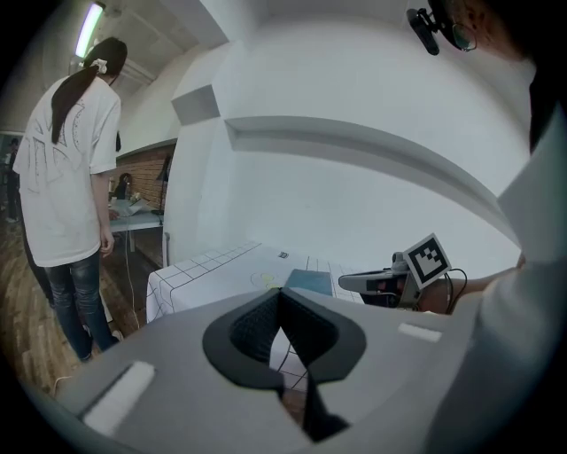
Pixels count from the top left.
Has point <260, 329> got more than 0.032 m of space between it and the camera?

Yes.

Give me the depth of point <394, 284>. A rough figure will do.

Maybe 0.17 m.

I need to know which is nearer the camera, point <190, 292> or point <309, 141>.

Point <190, 292> is in front.

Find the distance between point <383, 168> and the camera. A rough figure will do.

Estimated at 0.64 m.

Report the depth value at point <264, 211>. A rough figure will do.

Roughly 0.82 m from the viewpoint.

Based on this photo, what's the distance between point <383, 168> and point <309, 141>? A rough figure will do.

It comes to 0.47 m.

